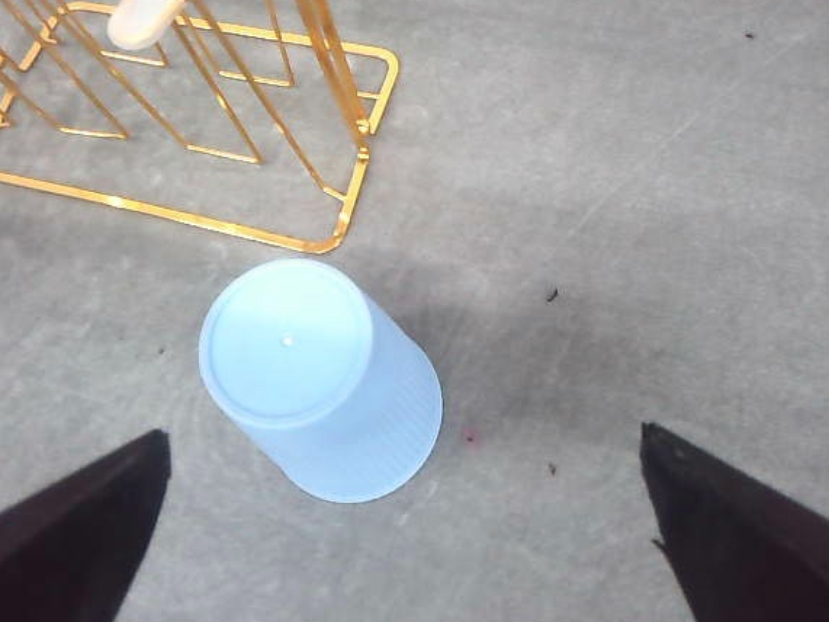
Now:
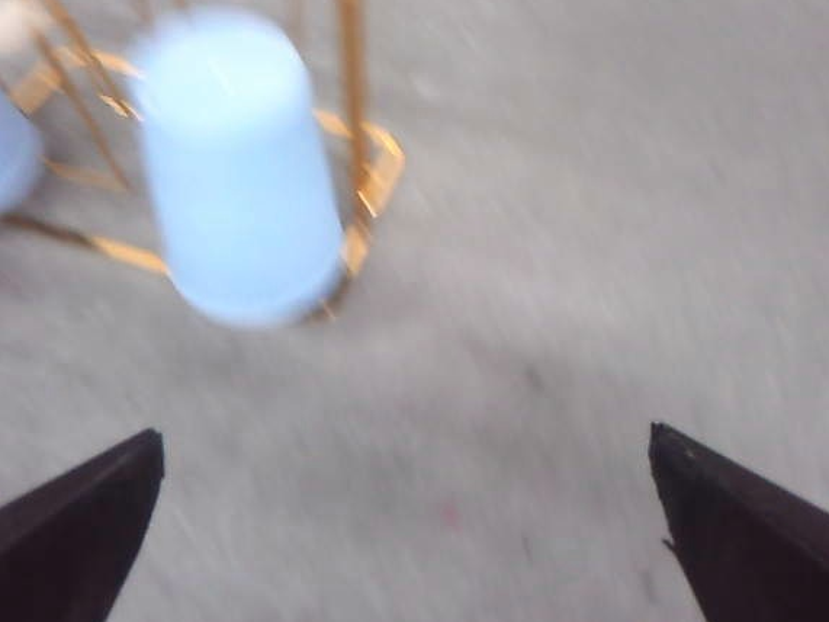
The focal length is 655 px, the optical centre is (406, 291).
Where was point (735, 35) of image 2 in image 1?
out of view
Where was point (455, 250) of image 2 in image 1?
[460, 162]
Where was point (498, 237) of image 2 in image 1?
[507, 142]
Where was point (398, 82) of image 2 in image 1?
out of view
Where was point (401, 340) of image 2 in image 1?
[409, 266]
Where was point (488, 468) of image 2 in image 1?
[509, 391]
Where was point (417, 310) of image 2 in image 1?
[424, 232]
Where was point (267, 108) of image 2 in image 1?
moved
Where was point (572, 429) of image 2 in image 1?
[597, 342]
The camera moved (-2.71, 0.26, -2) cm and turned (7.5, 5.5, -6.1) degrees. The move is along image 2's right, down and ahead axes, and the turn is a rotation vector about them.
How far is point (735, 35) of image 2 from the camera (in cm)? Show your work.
Match in image 1: out of view, so can't triangulate
Depth ≈ 44.4 cm
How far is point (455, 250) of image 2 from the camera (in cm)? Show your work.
Match in image 1: (460, 162)
Lens distortion: small
With the camera's turn undone = (460, 162) rotated by (-7.5, -5.5, 6.1) degrees = (405, 253)
Shift in x = 405 - 455 = -50 px
Pixels from centre = 405 - 406 = -1 px
Depth = (focal length · move right - pixels from centre · move ahead) / shift = (655 · (-2.71) - (-1) · (-2)) / (-50) = (-1775.05 - 2) / (-50) = -1777.05 / (-50) = 35.5 cm
